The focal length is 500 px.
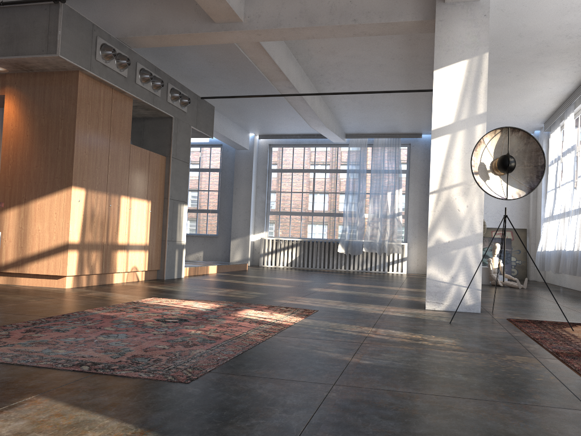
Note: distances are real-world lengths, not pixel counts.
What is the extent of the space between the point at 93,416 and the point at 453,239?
447cm

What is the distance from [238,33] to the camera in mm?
6509

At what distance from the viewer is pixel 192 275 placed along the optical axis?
964 cm

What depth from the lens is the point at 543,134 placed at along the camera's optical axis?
1287cm

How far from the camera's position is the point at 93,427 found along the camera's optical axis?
1697mm

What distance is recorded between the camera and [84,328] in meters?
3.46

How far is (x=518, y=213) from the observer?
13813 millimetres

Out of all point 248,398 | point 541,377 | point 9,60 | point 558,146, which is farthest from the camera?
point 558,146

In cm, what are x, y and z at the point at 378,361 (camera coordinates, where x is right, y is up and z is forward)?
(38, -76, 287)

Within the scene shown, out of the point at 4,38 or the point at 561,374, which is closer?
the point at 561,374

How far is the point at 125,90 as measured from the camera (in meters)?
7.05

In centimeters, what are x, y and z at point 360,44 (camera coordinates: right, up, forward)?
(78, 300, 819)

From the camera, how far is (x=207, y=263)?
1143cm

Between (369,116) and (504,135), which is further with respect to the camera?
(369,116)

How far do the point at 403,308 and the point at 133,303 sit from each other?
2847 mm

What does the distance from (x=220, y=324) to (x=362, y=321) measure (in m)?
1.28

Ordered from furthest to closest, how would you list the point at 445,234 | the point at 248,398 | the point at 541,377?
the point at 445,234 → the point at 541,377 → the point at 248,398

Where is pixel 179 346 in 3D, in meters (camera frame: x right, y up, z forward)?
(-0.80, -0.71, 3.04)

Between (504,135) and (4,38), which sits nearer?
(504,135)

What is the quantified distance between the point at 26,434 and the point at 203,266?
28.2 ft

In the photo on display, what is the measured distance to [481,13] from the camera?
18.4 ft

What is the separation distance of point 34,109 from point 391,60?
5677mm

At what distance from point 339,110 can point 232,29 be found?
6.02 metres
